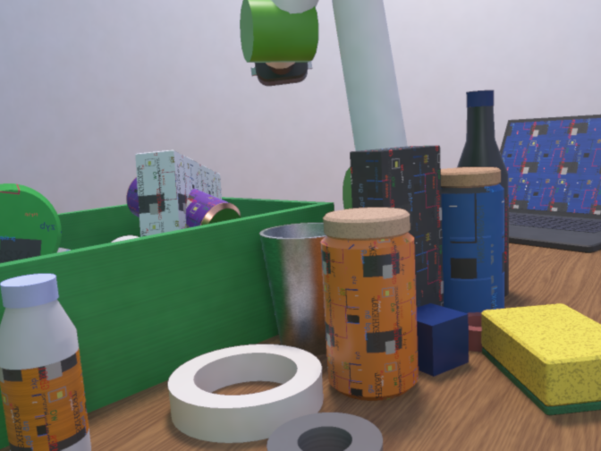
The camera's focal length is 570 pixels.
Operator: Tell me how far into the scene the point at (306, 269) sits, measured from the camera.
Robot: approximately 19.2 in
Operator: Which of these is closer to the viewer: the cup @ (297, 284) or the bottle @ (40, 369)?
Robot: the bottle
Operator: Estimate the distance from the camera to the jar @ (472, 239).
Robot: approximately 21.4 in
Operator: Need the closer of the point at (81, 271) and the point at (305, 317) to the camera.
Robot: the point at (81, 271)
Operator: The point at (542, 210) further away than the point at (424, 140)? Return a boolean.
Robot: false
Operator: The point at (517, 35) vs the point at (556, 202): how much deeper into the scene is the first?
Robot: approximately 58.4 in
